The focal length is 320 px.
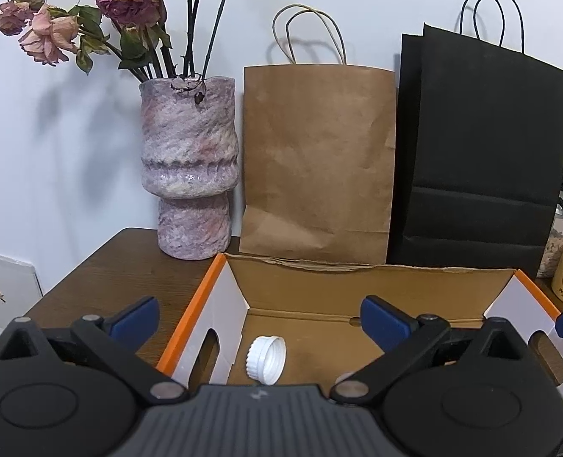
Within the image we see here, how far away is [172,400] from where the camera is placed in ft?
0.184

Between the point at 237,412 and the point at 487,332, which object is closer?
the point at 237,412

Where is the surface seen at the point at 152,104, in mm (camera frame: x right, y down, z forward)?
(-152, -148, 334)

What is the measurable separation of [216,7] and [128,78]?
187 millimetres

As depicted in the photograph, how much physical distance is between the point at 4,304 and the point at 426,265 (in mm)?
1140

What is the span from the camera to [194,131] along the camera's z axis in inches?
13.65

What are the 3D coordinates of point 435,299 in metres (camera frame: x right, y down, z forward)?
(0.166, 0.076, 0.306)

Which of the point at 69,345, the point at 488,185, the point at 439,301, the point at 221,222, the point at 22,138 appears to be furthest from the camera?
the point at 22,138

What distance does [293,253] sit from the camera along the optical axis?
43.4 centimetres

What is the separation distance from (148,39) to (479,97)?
0.402m

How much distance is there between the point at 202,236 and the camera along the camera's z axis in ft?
1.362

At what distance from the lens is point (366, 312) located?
0.134m

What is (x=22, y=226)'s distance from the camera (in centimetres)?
58.2

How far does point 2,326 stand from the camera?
756 mm

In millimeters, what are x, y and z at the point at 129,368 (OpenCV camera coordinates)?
(-36, 34, 65)

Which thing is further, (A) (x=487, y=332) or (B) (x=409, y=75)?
(B) (x=409, y=75)

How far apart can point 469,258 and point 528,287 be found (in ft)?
0.408

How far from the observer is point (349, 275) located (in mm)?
301

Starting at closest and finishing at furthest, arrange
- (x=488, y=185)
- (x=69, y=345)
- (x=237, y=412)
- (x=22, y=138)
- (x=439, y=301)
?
(x=237, y=412) → (x=69, y=345) → (x=439, y=301) → (x=488, y=185) → (x=22, y=138)

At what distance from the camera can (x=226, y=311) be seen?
0.893 feet

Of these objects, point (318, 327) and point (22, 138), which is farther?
point (22, 138)

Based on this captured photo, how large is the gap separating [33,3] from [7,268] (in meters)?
0.716

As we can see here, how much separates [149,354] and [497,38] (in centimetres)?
64.7
